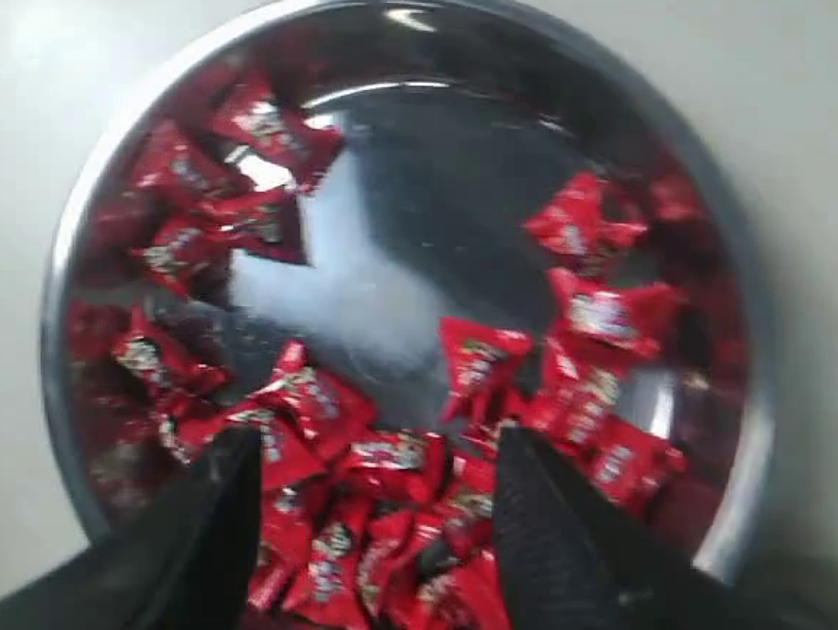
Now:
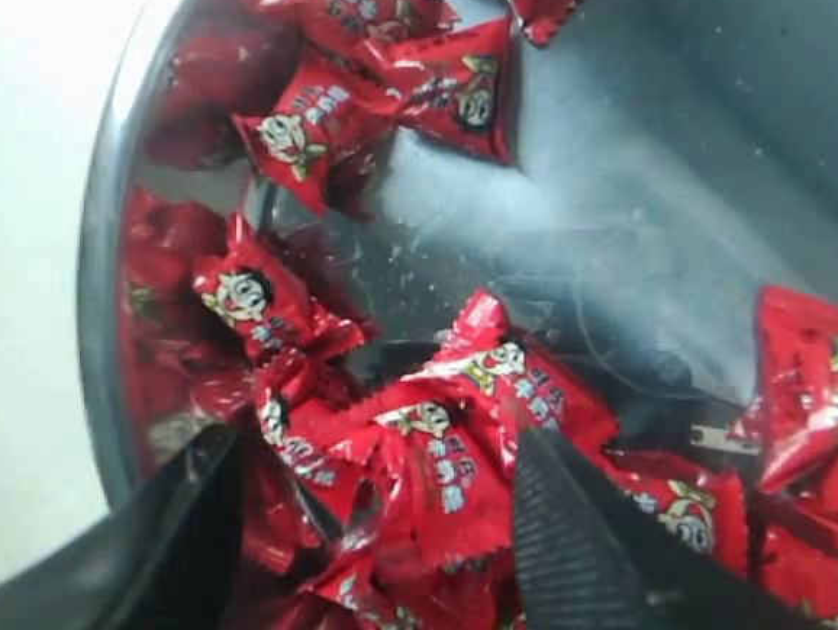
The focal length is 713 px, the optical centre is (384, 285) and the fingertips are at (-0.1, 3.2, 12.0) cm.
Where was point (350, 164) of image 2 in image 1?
[204, 272]
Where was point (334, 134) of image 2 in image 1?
[191, 254]
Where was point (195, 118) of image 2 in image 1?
[107, 253]
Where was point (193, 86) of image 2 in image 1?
[103, 235]
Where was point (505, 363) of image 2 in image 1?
[304, 377]
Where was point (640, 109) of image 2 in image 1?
[365, 227]
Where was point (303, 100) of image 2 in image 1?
[169, 237]
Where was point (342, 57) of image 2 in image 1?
[190, 211]
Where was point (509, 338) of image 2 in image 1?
[307, 364]
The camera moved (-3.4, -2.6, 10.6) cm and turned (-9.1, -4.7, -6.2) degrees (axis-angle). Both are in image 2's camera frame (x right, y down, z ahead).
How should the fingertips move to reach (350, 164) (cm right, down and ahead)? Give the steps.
Match in image 1: (204, 272)
Lens distortion: small
Corrected for the turn = (204, 272) rotated by (9.1, 4.7, 6.2) degrees = (271, 142)
Disparity in x = 271 - 350 = -79 px
Pixels from centre = 271 - 384 = -113 px
Depth = (focal length * move right - pixels from centre * move ahead) / disparity = (713 * (-3.4) - (-113) * 10.6) / (-79) = (-2424.2 - (-1197.8)) / (-79) = -1226.4 / (-79) = 15.5 cm
Right of the camera = (x - centre x) * depth / focal length = (350 - 384) * 15.5 / 713 = -0.7 cm
Down from the camera = (y - centre y) * depth / focal length = (164 - 285) * 15.5 / 713 = -2.6 cm
From the fingertips = (right, down, depth) - fingertips = (-0.7, -2.6, 15.5) - (-0.1, 3.2, 12.0) = (-0.6, -5.8, 3.5) cm
Between the fingers? no
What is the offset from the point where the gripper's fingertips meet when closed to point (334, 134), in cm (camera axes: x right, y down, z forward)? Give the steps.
Match in image 1: (191, 254)
Lens distortion: small
Corrected for the turn = (191, 254) rotated by (9.1, 4.7, 6.2) degrees = (260, 123)
Disparity in x = 260 - 334 = -74 px
Pixels from centre = 260 - 384 = -124 px
Depth = (focal length * move right - pixels from centre * move ahead) / disparity = (713 * (-3.4) - (-124) * 10.6) / (-74) = (-2424.2 - (-1314.4)) / (-74) = -1109.8 / (-74) = 15.0 cm
Right of the camera = (x - centre x) * depth / focal length = (334 - 384) * 15.0 / 713 = -1.1 cm
Down from the camera = (y - centre y) * depth / focal length = (134 - 285) * 15.0 / 713 = -3.2 cm
From the fingertips = (right, down, depth) - fingertips = (-1.1, -3.2, 15.0) - (-0.1, 3.2, 12.0) = (-1.0, -6.4, 3.0) cm
Between the fingers? no
